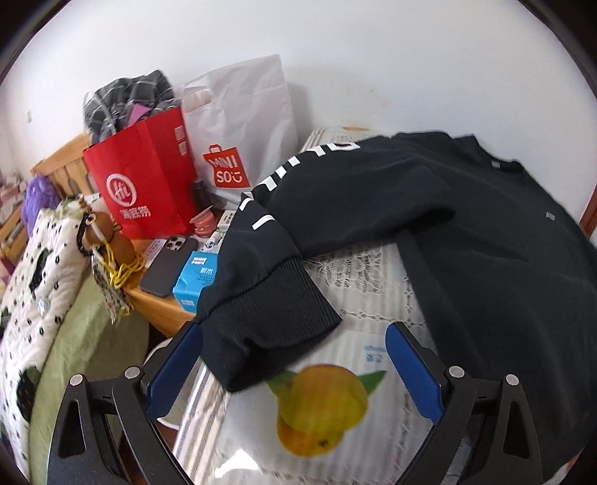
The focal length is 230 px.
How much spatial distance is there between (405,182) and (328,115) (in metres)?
0.303

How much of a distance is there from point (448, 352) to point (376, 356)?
0.050m

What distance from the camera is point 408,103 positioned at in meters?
0.355

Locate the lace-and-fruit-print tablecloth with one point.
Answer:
(358,283)

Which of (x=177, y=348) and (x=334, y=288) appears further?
(x=334, y=288)

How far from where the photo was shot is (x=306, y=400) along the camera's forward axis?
0.122 m

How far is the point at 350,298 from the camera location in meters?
0.171

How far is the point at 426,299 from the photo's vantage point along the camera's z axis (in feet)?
0.473

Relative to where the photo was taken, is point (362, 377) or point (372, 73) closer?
point (362, 377)

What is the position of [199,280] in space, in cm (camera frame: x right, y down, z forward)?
(-14.5, 3.1, 32.1)

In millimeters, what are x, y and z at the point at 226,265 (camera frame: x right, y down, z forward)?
(-58, 4, 186)

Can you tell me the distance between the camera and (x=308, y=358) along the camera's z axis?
141 mm

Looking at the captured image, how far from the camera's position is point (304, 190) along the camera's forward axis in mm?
258

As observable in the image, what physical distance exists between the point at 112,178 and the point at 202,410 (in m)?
0.459

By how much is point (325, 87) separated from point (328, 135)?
12.5 centimetres

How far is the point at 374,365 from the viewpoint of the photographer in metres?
0.135

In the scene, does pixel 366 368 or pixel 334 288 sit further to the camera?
pixel 334 288

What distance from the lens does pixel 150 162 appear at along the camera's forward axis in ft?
1.101
